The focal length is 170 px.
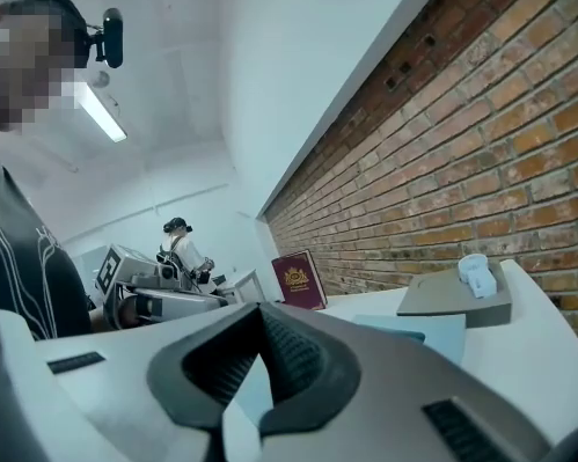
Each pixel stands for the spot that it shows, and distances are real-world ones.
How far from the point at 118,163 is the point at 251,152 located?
2.578 meters

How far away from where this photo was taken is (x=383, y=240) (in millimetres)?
761

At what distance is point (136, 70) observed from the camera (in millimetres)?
928

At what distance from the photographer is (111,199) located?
1.953 m

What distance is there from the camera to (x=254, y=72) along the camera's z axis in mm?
889

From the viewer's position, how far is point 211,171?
250.6cm

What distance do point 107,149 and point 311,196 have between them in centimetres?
330.4

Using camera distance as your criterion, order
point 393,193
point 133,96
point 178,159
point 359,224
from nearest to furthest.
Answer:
point 393,193 < point 359,224 < point 133,96 < point 178,159

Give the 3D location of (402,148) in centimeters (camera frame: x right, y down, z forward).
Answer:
(40.4, -27.2, 52.5)

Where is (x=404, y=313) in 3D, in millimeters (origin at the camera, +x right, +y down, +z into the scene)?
(255, 183, 344)

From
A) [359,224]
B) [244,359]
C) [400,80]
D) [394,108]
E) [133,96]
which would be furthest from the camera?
[133,96]

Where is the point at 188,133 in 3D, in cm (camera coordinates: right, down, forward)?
(-165.0, -160.2, 231.9)

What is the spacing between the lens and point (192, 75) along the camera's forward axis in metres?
1.369

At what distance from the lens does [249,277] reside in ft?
6.510

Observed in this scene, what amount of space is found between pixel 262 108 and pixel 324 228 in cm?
94.4

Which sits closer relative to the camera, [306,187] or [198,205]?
[306,187]

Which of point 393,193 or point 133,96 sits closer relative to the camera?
point 393,193

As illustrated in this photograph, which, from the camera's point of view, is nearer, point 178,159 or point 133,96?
point 133,96

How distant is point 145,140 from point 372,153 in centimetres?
316.9

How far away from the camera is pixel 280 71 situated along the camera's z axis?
678 mm

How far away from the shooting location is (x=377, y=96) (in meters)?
0.503

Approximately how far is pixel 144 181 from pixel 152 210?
0.530 metres

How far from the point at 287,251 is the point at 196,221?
56.54 inches
